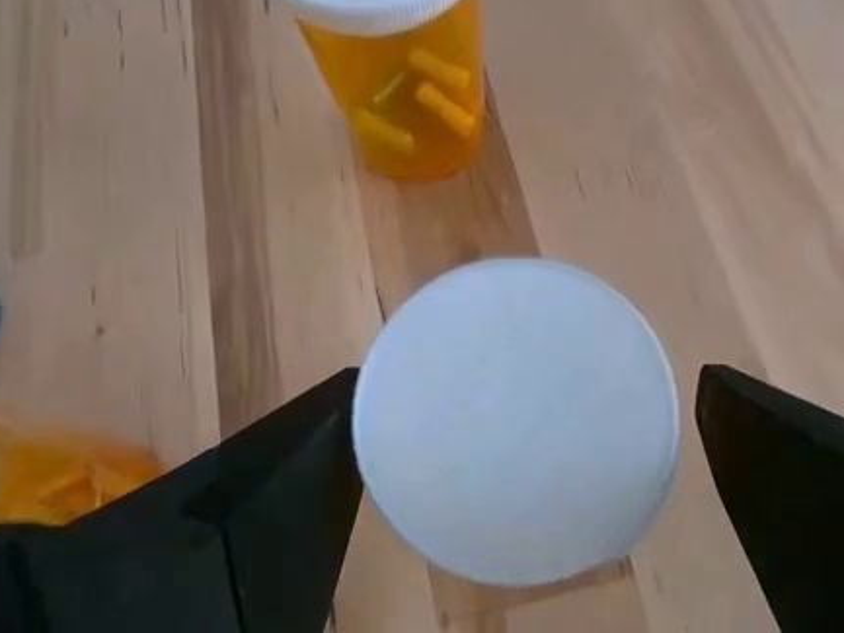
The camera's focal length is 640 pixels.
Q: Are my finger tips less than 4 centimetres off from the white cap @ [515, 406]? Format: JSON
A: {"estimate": true}
